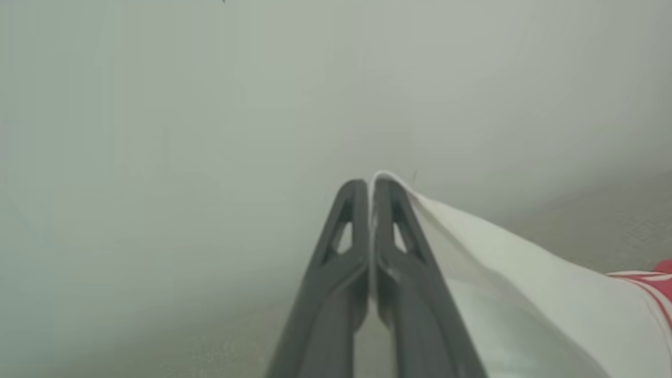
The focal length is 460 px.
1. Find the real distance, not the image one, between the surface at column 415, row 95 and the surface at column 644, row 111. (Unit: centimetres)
40.9 cm
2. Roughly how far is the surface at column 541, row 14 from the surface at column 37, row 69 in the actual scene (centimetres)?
55.0 cm
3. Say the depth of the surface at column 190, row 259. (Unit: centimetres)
51.0 cm
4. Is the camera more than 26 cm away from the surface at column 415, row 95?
Yes
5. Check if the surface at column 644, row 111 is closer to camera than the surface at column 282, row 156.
No
